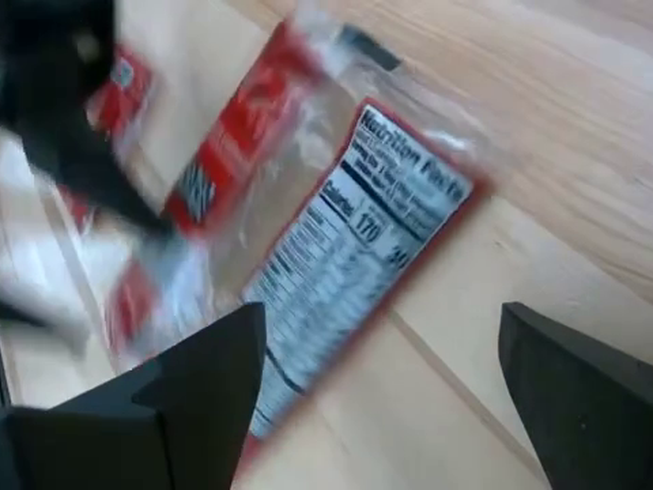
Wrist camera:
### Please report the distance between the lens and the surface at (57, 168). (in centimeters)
16.1

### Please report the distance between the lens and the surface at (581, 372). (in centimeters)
7.2

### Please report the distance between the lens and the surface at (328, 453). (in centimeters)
14.7

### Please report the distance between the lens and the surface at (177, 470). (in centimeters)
6.1

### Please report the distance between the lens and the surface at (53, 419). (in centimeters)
3.9

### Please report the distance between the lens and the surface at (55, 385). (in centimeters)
29.0

